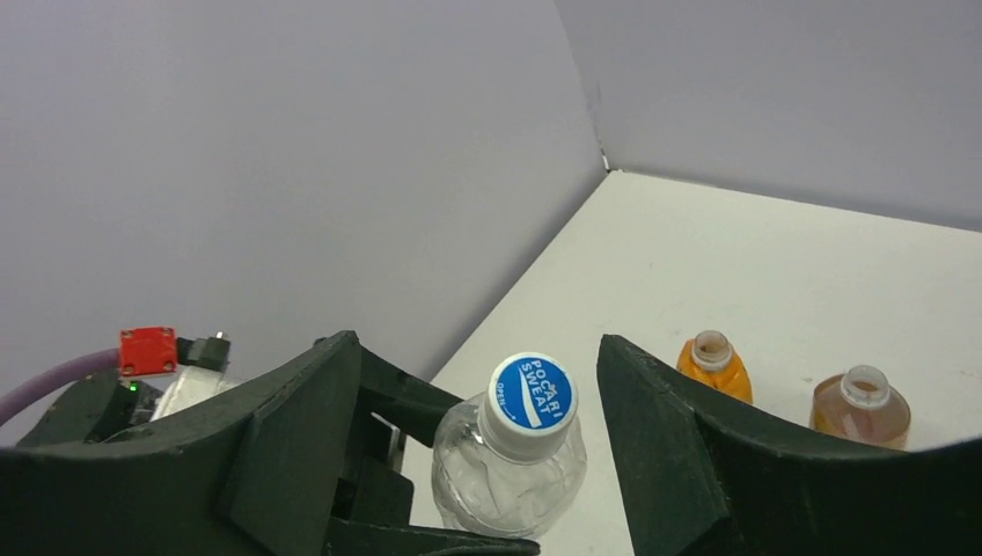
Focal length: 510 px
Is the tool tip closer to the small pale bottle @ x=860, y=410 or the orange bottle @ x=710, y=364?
the orange bottle
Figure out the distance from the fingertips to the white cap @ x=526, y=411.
3 centimetres
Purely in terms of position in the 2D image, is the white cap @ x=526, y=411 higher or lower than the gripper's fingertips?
lower
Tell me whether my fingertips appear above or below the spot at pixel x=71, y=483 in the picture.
above
